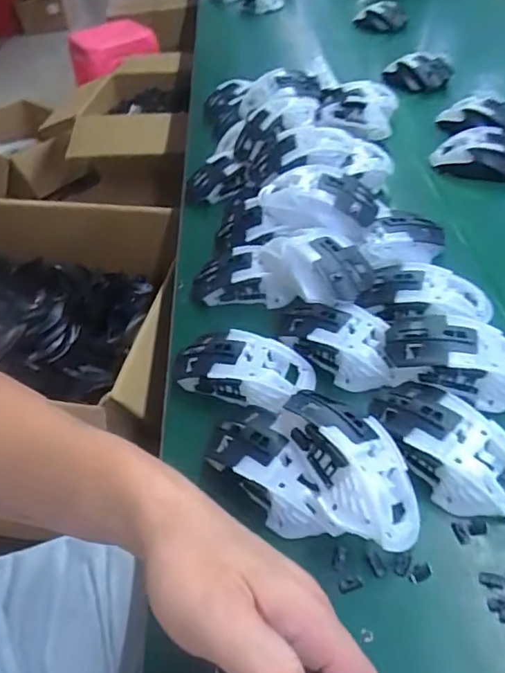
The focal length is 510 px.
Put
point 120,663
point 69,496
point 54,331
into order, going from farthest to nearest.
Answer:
point 54,331 → point 120,663 → point 69,496

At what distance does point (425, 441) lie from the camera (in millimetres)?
336

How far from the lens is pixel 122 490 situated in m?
0.262

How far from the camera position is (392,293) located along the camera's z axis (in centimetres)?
43.7

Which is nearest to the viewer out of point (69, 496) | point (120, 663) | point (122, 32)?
point (69, 496)

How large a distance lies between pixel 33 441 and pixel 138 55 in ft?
6.810

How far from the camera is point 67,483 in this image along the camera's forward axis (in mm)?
286

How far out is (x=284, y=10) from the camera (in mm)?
1152

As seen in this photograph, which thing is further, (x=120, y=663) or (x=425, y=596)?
(x=120, y=663)

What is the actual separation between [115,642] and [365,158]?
1.660 ft

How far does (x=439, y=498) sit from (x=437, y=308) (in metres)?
0.151

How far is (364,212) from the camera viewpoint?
49.1 cm

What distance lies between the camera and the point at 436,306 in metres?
0.417

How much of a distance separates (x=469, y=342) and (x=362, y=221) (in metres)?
0.175

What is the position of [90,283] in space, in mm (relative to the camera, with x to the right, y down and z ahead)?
(-282, -93, 883)

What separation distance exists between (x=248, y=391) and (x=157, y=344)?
30.9cm

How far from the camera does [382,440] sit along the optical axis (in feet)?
1.100

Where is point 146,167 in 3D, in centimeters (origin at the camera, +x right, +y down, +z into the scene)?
(-35.9, -57.1, 170.1)

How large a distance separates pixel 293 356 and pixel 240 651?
25.0cm

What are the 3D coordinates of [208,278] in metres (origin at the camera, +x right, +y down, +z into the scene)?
(-0.043, -0.057, 0.501)

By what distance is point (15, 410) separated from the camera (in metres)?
0.304

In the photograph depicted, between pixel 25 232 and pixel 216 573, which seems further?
pixel 25 232
